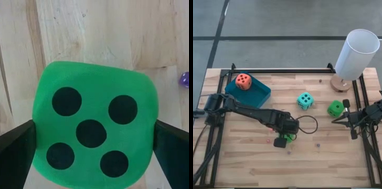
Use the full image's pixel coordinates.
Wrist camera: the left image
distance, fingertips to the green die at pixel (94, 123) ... 1.4 centimetres
